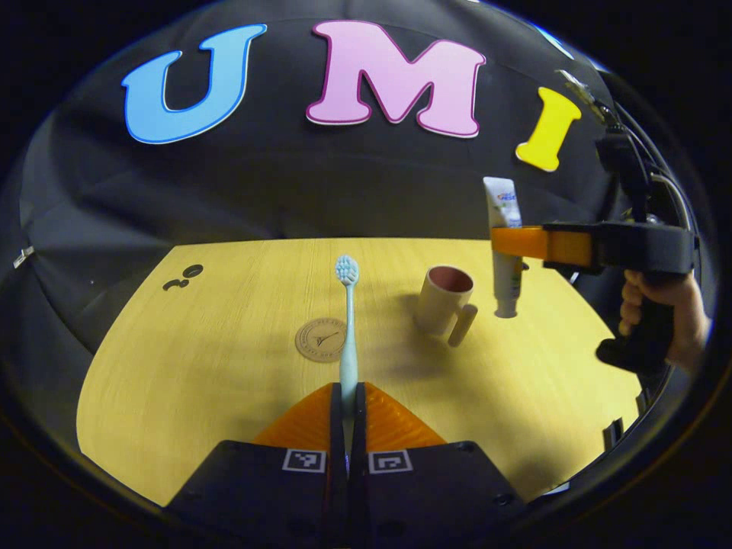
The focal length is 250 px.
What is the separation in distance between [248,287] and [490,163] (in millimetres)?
630

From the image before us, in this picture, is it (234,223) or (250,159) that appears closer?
(250,159)

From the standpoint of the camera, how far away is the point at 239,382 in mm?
265

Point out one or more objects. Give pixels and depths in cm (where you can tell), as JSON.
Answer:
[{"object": "beige cup", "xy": [443, 301], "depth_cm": 33.1}, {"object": "round brown coaster", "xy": [321, 339], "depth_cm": 34.6}, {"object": "wooden desktop", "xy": [207, 366], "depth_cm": 27.5}, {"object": "pale blue toothbrush", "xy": [348, 320]}, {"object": "toothpaste tube", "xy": [503, 207]}]

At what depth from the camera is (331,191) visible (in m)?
0.51

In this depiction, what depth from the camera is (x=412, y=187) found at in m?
0.53

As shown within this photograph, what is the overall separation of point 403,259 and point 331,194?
23.6 centimetres

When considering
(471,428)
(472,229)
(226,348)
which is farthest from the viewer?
(472,229)

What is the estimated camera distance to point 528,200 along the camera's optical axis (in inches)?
21.91

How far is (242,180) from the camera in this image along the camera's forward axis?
1.423 feet

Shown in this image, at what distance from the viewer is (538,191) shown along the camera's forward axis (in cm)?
53.4

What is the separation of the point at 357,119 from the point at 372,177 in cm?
15.2

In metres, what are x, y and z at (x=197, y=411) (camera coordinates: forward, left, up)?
(0.211, 0.214, -0.200)

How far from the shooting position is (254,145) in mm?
379

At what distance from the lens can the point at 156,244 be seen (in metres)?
0.47

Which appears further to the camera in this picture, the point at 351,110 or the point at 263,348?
the point at 351,110

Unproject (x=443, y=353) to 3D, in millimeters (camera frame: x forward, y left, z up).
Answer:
(341, -119, -135)

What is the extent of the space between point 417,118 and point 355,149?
153 mm
